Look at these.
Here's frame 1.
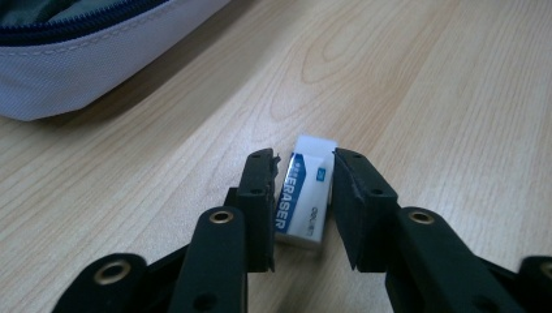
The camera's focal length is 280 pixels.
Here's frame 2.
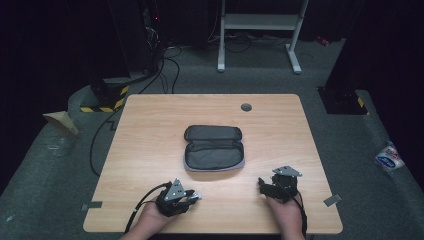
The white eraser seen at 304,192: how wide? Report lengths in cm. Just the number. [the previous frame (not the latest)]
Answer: 1.5
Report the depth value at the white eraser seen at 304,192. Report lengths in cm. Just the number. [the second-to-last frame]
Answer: 9.4
